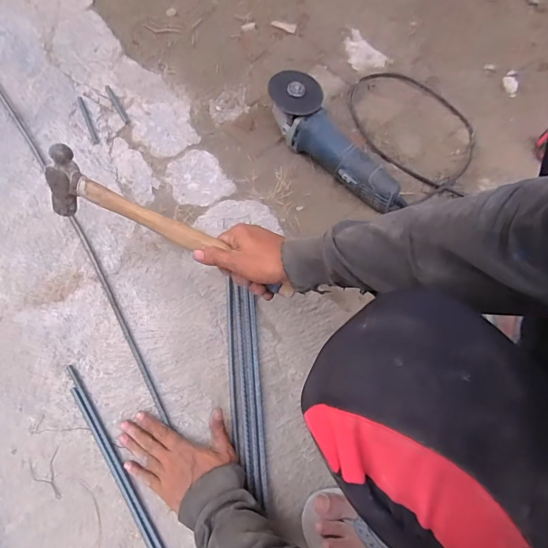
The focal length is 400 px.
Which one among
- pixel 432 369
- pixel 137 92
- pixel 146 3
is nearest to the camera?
pixel 432 369

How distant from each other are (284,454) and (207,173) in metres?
0.499

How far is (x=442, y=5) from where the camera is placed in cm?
105.0

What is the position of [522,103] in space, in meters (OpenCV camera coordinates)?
(0.507, -0.345, 0.931)

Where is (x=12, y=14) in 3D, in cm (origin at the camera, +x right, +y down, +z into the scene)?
(-55.4, -54.3, 86.3)

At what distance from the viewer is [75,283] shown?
63.0 cm

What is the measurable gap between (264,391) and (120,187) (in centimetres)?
43.9

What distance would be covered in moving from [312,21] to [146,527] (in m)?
1.045

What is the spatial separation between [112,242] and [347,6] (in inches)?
29.80

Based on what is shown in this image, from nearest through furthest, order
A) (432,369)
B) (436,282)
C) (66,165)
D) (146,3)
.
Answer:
(432,369)
(436,282)
(66,165)
(146,3)

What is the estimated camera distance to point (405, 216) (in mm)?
421

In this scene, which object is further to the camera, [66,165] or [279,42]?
[279,42]

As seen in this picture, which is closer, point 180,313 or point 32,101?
point 180,313

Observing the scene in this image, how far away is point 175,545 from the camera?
1.595 feet

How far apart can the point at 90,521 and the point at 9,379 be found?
24.1 cm

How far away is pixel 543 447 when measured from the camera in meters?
0.217

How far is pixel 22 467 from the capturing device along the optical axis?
0.507m

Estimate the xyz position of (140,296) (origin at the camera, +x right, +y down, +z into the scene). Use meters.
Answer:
(-0.218, 0.038, 0.631)

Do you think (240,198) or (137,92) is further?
(137,92)

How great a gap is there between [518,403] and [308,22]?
0.979m

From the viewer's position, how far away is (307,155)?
78.1cm

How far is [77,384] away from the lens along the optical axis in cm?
55.8

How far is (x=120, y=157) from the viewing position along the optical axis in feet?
2.438
